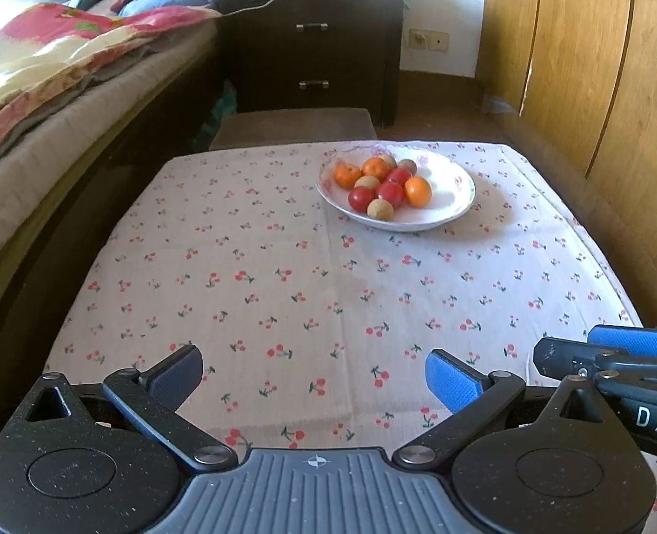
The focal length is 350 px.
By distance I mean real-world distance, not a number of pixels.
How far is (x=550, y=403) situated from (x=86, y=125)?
49.2cm

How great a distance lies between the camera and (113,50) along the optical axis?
38.8 cm

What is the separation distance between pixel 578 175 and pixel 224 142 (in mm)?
917

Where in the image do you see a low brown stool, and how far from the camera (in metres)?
[292,126], 0.570 metres

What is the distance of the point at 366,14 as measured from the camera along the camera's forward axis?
33.21 inches

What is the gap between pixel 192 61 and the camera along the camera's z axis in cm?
69.7

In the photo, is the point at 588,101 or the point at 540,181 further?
the point at 588,101

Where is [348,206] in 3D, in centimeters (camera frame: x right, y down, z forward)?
(2.2, -6.7, 38.4)

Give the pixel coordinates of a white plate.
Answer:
(449,210)

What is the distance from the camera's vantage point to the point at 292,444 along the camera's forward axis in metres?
0.209

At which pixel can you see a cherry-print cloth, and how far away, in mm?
(317, 292), 305 mm

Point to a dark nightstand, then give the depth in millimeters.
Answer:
(312, 45), 912 millimeters

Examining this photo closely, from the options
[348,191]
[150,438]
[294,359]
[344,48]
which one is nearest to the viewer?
[150,438]

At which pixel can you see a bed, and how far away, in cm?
(39, 111), 26.8 cm

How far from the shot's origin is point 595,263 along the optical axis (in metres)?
0.313

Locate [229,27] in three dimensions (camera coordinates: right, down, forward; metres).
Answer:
(-0.291, -0.729, 0.843)

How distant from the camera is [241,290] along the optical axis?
11.99 inches

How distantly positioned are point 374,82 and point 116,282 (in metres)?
1.009

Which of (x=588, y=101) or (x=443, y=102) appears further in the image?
(x=443, y=102)

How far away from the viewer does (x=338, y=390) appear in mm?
238

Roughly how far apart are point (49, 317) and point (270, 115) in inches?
20.31

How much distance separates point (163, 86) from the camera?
56.8 cm
